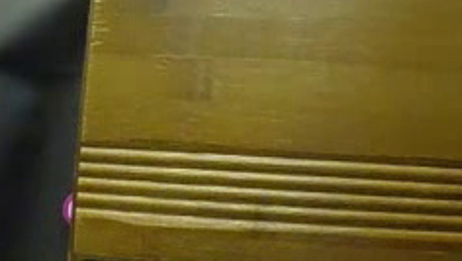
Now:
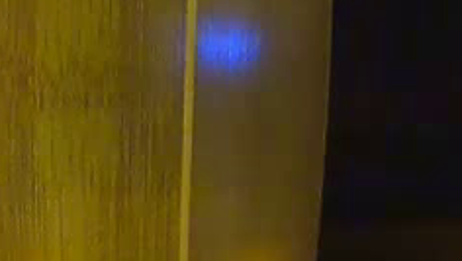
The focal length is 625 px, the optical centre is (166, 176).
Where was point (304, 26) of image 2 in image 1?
out of view
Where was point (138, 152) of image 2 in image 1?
out of view
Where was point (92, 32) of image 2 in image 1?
out of view
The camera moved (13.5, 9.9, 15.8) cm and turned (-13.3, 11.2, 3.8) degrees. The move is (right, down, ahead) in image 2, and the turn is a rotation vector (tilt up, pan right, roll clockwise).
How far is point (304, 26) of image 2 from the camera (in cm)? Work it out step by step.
Same point in image 1: out of view, so can't triangulate
Depth by eye: about 13.8 cm
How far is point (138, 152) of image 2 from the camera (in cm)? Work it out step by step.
Same point in image 1: out of view, so can't triangulate
Depth by eye: about 14.7 cm
